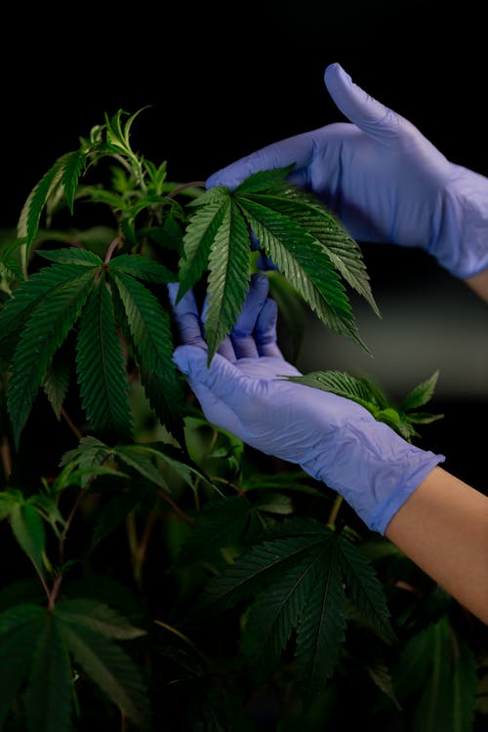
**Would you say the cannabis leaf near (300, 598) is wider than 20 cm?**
No

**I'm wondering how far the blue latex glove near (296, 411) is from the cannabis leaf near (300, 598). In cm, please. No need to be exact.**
Approximately 13 cm

